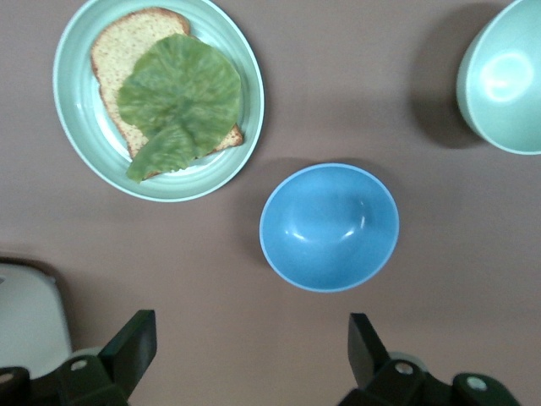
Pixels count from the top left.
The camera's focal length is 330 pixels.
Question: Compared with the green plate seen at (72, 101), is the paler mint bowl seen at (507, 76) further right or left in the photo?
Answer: Right

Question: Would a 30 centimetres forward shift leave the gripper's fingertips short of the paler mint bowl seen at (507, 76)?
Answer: No

